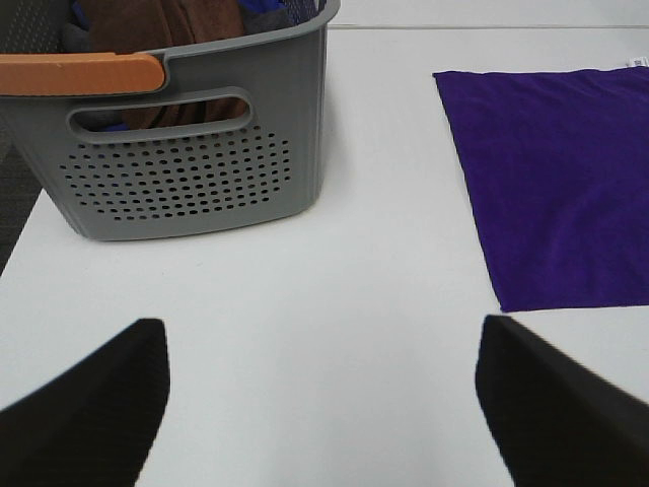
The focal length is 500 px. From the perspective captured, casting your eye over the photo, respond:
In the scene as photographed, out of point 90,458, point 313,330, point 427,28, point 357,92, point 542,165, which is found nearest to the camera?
point 90,458

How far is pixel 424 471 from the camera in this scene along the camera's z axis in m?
0.324

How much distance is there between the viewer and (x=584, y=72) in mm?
615

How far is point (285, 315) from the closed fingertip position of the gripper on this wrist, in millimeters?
281

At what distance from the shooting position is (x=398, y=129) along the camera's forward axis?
547 mm

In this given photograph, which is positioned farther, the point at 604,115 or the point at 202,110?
the point at 604,115

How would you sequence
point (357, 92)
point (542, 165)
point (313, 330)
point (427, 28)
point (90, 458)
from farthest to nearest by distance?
point (427, 28), point (357, 92), point (542, 165), point (313, 330), point (90, 458)

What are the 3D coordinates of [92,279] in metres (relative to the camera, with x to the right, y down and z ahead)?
(-0.190, 0.048, 0.417)

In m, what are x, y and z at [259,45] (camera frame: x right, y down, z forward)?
(-0.038, -0.105, 0.301)

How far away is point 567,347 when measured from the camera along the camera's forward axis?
383 mm

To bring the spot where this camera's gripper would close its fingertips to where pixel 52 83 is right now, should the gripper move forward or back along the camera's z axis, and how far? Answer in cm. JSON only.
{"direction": "forward", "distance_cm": 16.6}

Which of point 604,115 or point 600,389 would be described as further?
point 604,115

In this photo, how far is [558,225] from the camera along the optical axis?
0.458 metres

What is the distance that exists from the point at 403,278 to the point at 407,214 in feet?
0.237

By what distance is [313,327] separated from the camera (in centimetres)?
39.1

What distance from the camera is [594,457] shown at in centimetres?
7.5

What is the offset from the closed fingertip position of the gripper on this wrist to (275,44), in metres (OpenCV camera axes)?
(-0.029, -0.139, 0.183)

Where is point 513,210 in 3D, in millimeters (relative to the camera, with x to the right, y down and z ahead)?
(179, -10, 470)

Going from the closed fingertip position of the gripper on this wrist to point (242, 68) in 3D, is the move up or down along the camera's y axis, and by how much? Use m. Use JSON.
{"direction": "up", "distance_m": 0.126}

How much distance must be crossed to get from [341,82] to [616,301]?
372mm

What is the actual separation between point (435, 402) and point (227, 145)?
23.4cm

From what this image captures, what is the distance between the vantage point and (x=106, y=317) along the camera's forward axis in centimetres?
39.5

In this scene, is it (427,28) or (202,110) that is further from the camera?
(427,28)

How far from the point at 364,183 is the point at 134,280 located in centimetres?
22.9

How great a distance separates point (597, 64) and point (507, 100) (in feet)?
0.492

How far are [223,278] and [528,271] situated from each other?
0.843 ft

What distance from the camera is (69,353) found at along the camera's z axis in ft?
1.231
